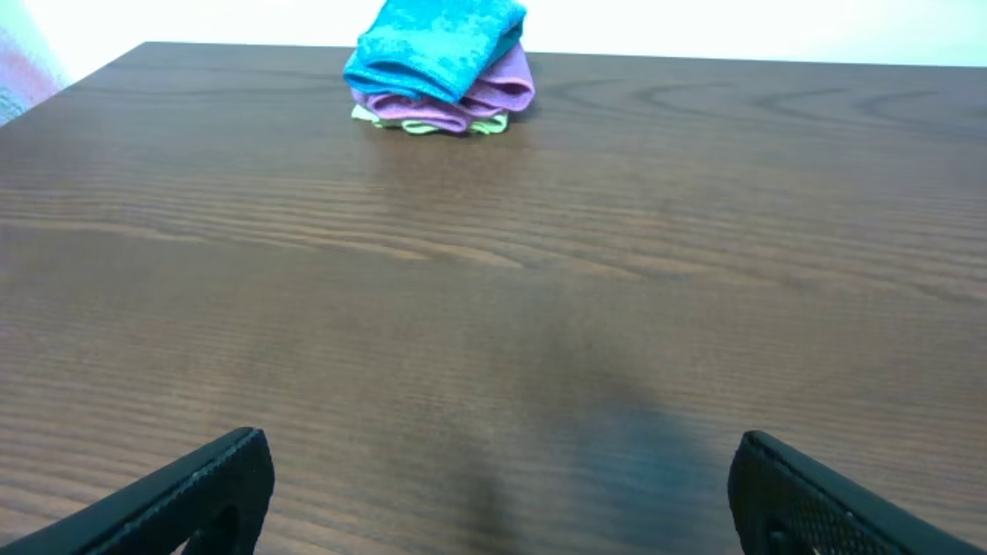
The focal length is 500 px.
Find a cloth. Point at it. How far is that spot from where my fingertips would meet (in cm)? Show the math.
Where the fingertips would meet: pixel (492, 455), depth ≈ 9.5 cm
Cloth: pixel (434, 40), depth ≈ 39.3 cm
Forward = object depth - fingertip depth = 39.3 - 9.5 = 29.8 cm
Right of the fingertips ≈ -4.9 cm
Down from the fingertips ≈ -22.1 cm
Distance = √(forward² + right² + down²) = √(29.8² + (-4.9)² + (-22.1)²) = 37.4 cm
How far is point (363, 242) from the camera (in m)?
0.342
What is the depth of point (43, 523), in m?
0.217
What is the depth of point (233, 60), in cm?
57.1
